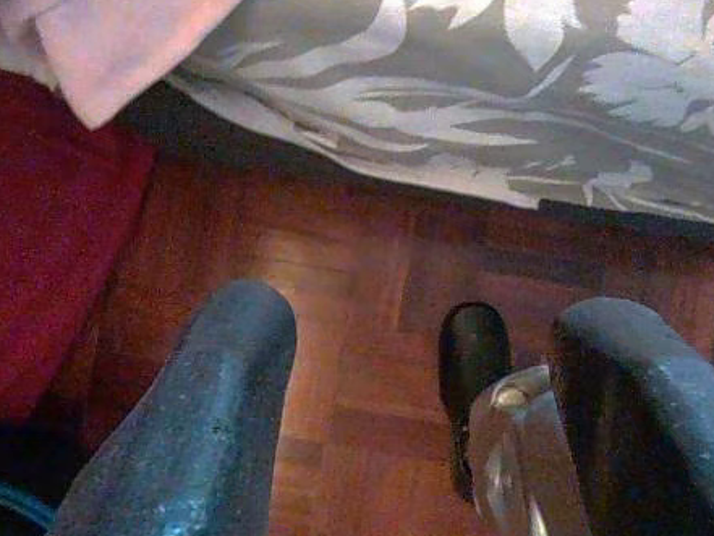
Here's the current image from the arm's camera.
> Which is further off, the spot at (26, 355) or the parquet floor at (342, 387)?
The parquet floor at (342, 387)
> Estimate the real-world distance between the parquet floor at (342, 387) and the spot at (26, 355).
Approximately 29.6 cm
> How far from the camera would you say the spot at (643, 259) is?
Approximately 66.6 cm
